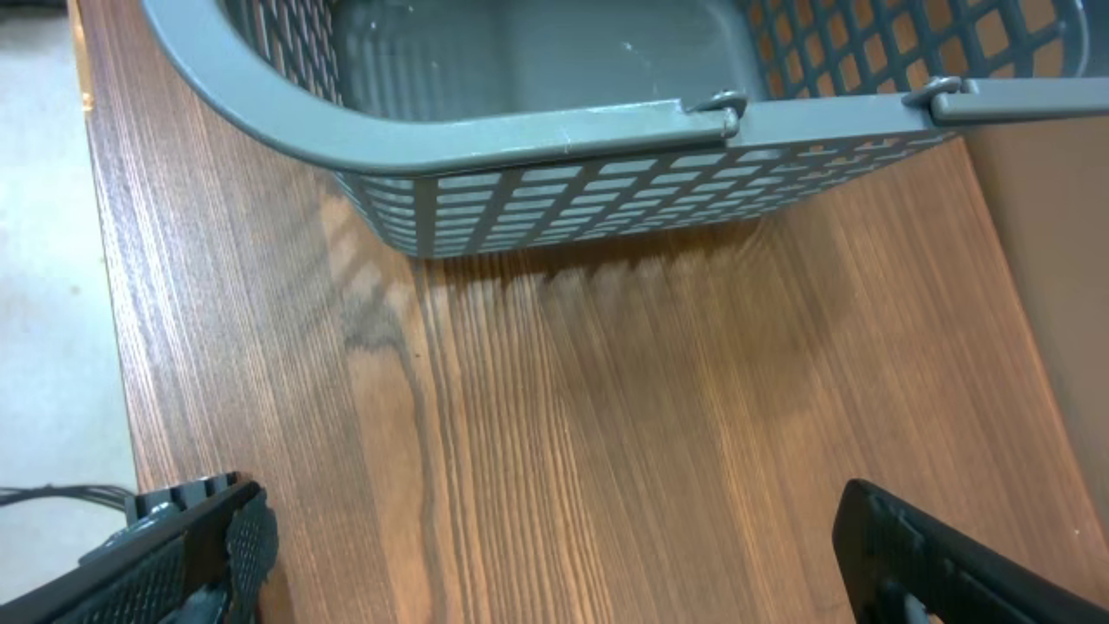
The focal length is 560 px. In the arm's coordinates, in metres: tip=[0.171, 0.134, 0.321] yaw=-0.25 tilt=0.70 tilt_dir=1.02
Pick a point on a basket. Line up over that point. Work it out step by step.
Basket: at (517, 123)
Where the gripper would land: (444, 449)
Error right in the picture ≈ 0.003 m
Error up in the picture ≈ 0.106 m
Picture right, in the arm's axes = (cos(yaw), sin(yaw)) = (cos(-0.25), sin(-0.25)) = (0.969, -0.247)
Picture up, in the arm's axes = (-sin(yaw), cos(yaw)) = (0.247, 0.969)
Move = error right × picture right + error up × picture up = 0.003 × (0.969, -0.247) + 0.106 × (0.247, 0.969) = (0.029, 0.102) m
New position = tip + move = (0.171, 0.134) + (0.029, 0.102) = (0.200, 0.236) m
Distance to move = √(0.029² + 0.102²) = 0.106 m
Lined up already (within 0.02 m)? 0.106 ≥ 0.02, so no
